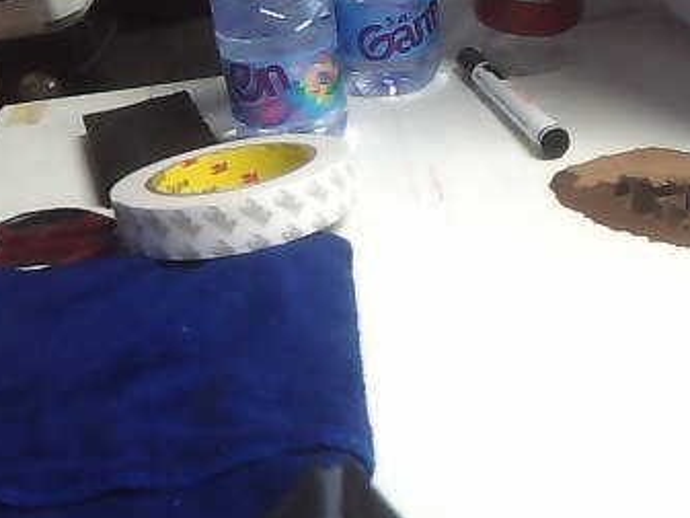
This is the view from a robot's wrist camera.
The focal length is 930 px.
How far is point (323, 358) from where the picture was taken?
Its depth is about 13.7 inches.
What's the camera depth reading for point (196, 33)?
Close to 124.4 inches.
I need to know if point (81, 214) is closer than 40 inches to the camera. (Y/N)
Y
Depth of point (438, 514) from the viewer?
11.8 inches from the camera.
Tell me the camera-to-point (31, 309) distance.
Close to 15.7 inches.
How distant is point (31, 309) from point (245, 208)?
The distance is about 4.0 inches.
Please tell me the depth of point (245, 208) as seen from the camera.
Its depth is about 15.7 inches.
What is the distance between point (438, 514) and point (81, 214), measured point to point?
Close to 10.2 inches.
